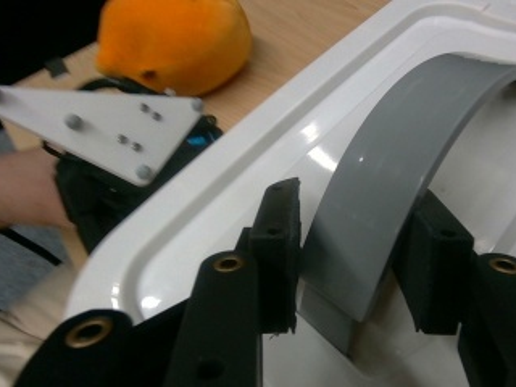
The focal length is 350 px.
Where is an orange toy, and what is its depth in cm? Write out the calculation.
Pixel: (174, 44)
Opposite edges: (99, 48), (250, 48)
Apparent size = 250 - 99 = 151 px
Real size ≈ 14.1 cm
Depth = focal length * real size / apparent size = 350 * 14.1 / 151 = 32.7 cm
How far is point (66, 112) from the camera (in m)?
0.16
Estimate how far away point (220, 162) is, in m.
0.18
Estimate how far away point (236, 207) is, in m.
0.17
